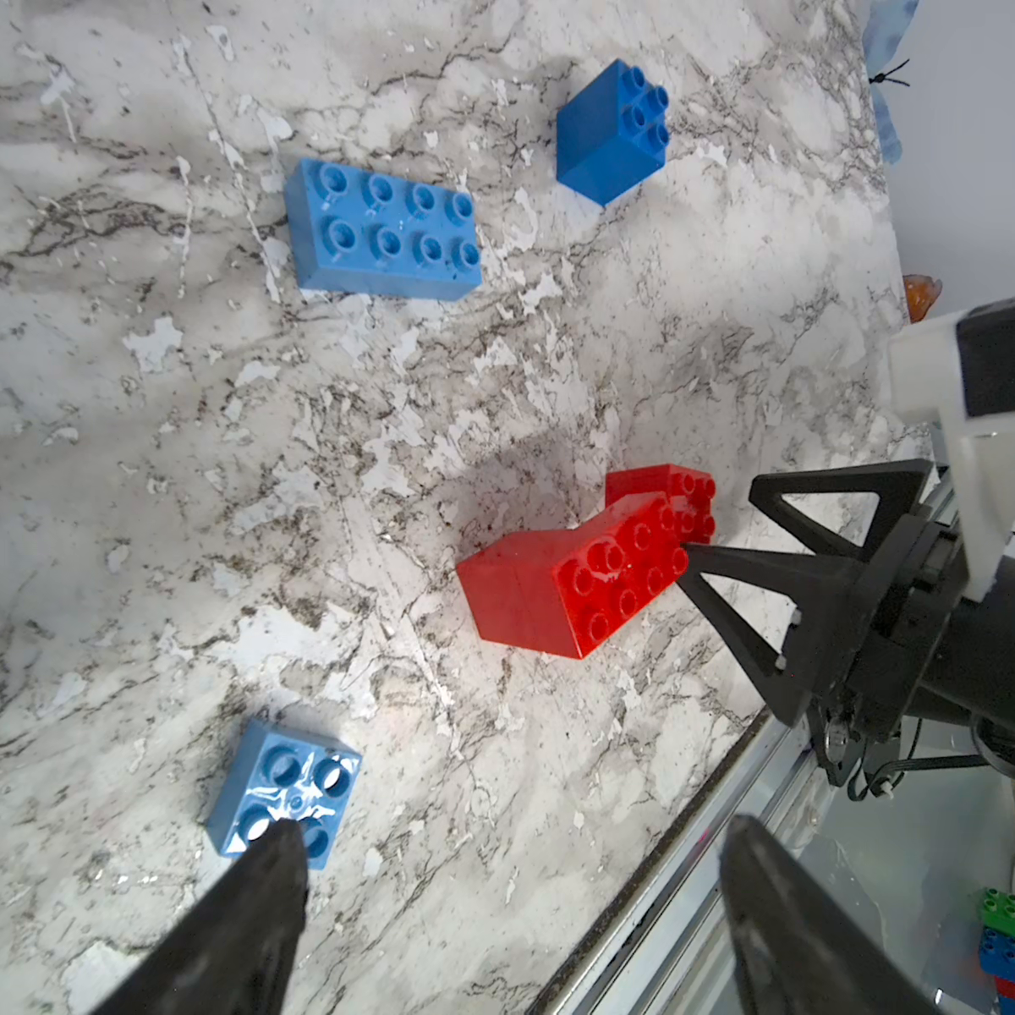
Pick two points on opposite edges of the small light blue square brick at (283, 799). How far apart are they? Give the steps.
Real size ~ 3.6 cm
Edge pixels: (226, 780), (340, 819)
Apparent size = sqrt((340 - 226)**2 + (819 - 780)**2) = 120 px
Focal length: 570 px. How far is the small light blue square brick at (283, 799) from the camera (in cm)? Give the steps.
Distance from the camera = focal length * real size / apparent size = 570 * 3.6 / 120 = 17.1 cm
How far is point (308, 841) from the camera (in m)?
0.172
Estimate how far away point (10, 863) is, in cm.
14.4
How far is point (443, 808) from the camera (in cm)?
22.1
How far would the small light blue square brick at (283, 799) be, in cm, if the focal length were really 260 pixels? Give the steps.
Distance from the camera = focal length * real size / apparent size = 260 * 3.6 / 120 = 7.8 cm
